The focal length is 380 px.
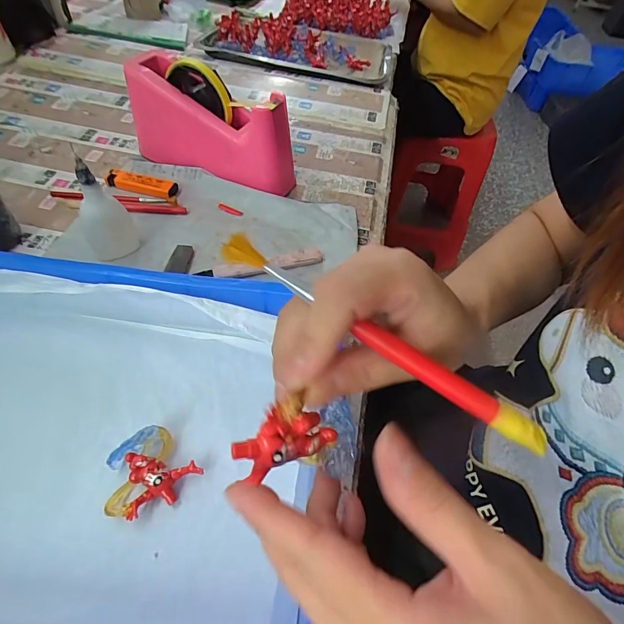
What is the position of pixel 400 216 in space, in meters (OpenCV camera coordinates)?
(0.391, -0.420, 1.689)

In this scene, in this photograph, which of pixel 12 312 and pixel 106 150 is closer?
pixel 12 312

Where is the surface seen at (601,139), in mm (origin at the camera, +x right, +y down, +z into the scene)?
(172, -103, 228)

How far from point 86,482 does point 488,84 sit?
1.203 metres

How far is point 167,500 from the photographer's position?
0.818 ft

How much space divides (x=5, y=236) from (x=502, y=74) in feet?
3.806

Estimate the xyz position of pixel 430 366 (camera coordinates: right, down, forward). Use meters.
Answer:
(0.046, 0.021, 0.150)

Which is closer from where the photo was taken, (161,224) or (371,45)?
(161,224)

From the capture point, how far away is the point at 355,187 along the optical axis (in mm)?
488

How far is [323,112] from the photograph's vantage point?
584 mm

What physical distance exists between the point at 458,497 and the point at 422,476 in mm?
14

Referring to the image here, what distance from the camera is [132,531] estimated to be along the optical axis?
24.3cm

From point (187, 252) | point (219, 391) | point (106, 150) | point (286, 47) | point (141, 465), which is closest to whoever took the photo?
point (141, 465)

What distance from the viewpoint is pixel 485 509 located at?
0.262m

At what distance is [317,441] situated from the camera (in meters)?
0.161

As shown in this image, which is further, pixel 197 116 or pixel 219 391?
pixel 197 116

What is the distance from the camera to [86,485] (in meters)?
0.257

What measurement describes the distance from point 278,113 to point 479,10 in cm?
77.2

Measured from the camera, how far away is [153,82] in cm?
40.8

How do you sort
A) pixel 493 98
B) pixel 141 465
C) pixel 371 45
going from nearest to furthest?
1. pixel 141 465
2. pixel 371 45
3. pixel 493 98

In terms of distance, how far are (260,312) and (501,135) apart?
2524mm

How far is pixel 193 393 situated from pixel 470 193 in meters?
1.296

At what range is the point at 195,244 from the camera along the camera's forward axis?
0.403 meters
